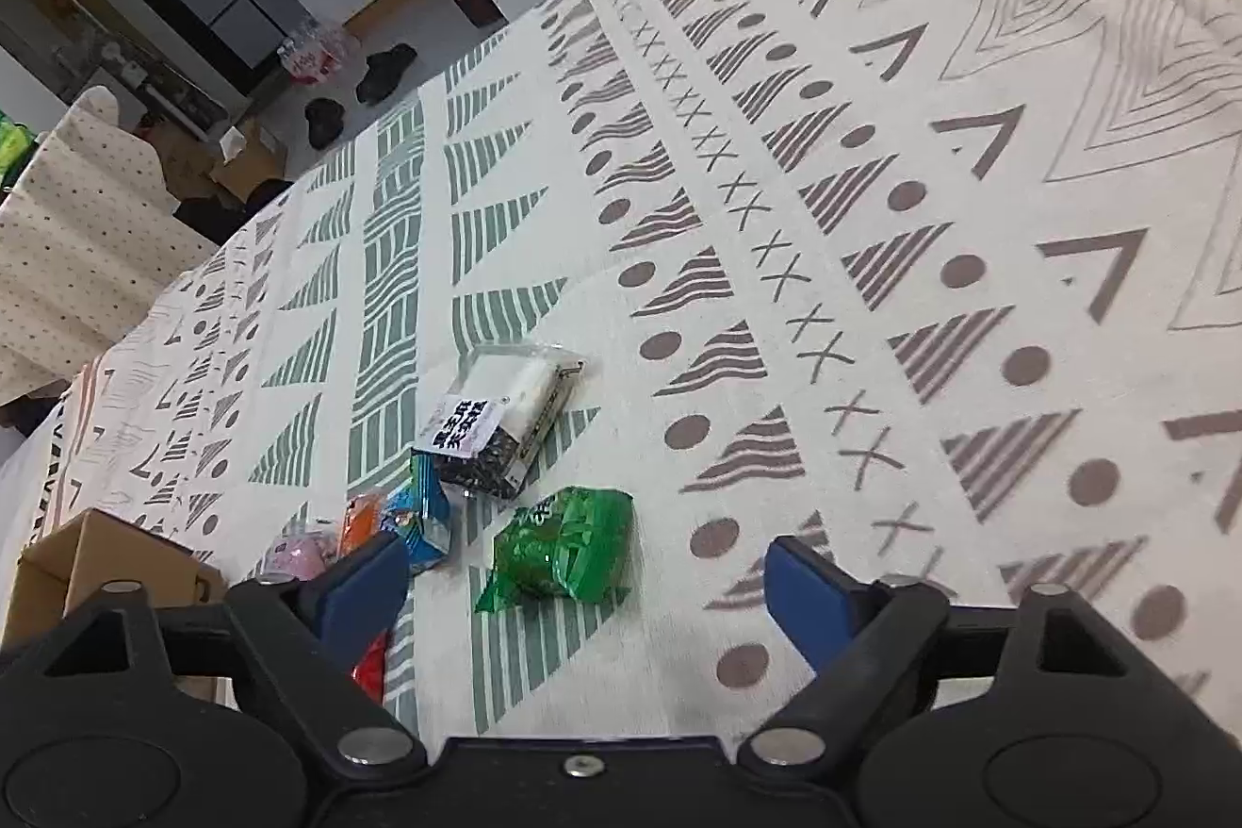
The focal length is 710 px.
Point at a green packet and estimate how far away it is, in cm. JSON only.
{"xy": [561, 546], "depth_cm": 23.1}
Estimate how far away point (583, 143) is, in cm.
40.5
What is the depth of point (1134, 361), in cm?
17.3
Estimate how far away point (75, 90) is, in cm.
226.2
